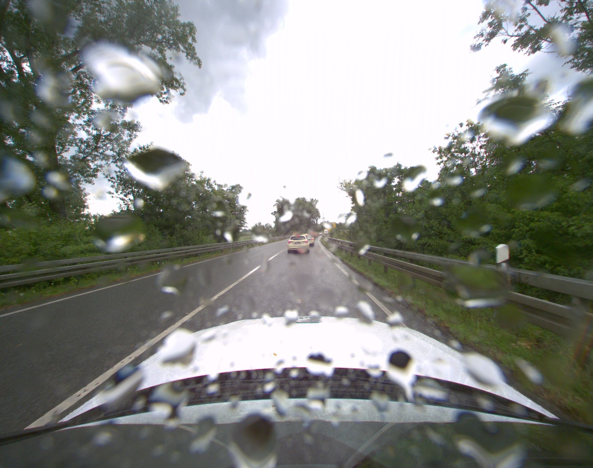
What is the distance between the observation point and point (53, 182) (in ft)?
45.9

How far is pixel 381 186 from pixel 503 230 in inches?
511

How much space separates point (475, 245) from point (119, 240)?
15.8 metres

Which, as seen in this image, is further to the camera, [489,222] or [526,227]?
[489,222]

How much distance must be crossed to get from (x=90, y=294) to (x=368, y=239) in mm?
14710

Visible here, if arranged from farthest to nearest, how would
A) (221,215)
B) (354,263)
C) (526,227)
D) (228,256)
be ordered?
(221,215) → (228,256) → (354,263) → (526,227)

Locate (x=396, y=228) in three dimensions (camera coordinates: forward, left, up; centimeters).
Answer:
(1227, -530, 25)

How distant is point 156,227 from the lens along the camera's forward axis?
53.2 feet

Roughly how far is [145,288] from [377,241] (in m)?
13.6

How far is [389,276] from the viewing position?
7.25 metres

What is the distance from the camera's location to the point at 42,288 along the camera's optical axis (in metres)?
6.88

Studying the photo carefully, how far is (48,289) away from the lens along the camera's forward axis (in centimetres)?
657

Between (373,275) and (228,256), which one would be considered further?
(228,256)

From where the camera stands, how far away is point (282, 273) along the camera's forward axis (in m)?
8.65

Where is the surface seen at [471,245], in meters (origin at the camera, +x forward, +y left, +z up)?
(5.41, -4.16, -0.32)

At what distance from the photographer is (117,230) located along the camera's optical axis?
1574 cm

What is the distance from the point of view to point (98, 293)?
19.9 ft

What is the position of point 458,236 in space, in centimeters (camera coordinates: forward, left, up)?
(629, -447, -11)

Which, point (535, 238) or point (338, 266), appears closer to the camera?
point (535, 238)

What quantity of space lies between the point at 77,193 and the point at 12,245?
10.2 meters

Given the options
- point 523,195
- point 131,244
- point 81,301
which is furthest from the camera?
point 131,244

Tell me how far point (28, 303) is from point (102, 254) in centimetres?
394

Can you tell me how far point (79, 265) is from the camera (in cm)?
843
